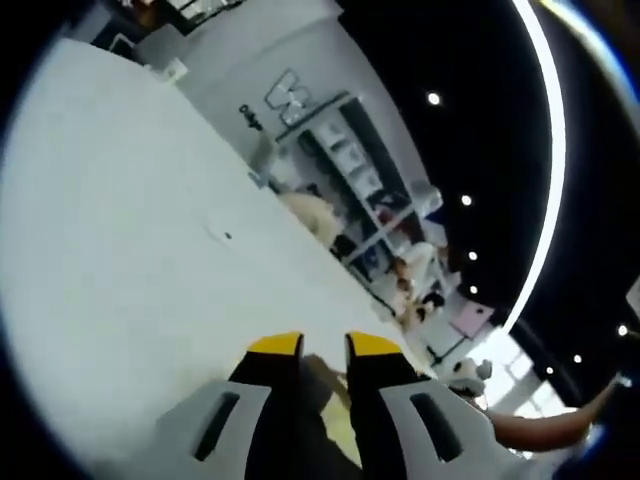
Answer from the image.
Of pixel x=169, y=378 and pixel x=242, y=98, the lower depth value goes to pixel x=169, y=378.
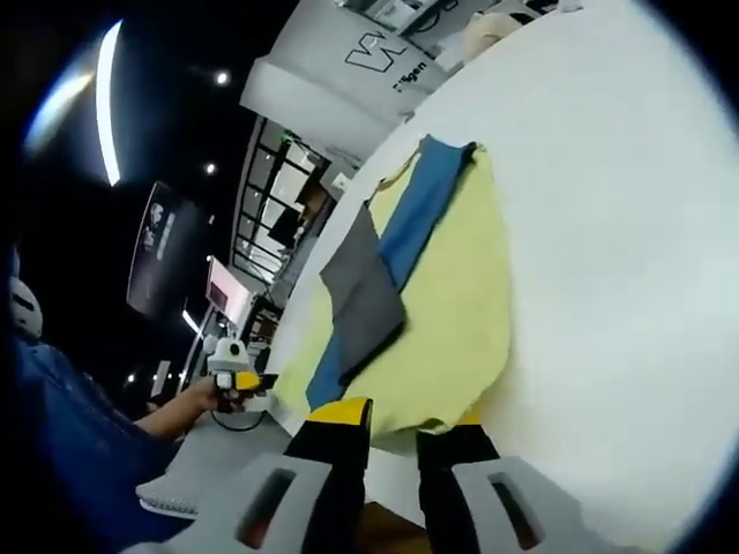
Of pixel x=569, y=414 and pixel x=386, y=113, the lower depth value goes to pixel x=569, y=414.
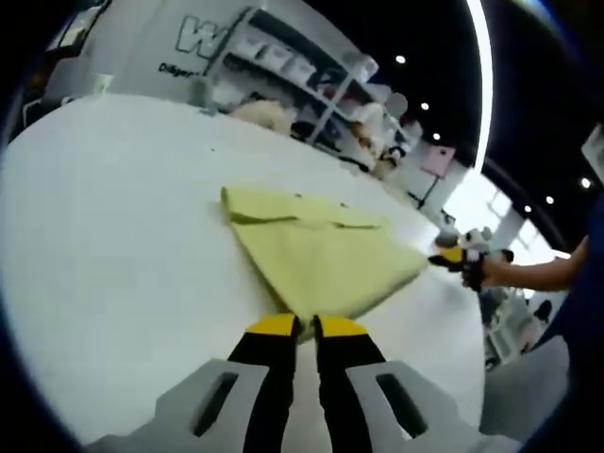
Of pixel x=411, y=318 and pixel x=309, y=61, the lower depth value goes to pixel x=411, y=318.
